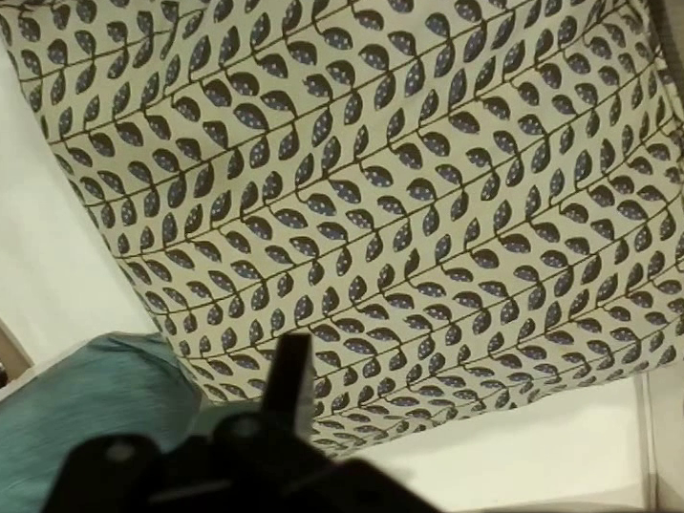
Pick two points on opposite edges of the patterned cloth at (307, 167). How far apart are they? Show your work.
Physical span ≈ 40.0 cm
Endpoints: (96, 223), (665, 74)
Apparent span = √((665 - 96)² + (223 - 74)²) = 588 px
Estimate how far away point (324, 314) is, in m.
0.478
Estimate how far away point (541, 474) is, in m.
0.734
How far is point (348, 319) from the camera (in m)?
0.481
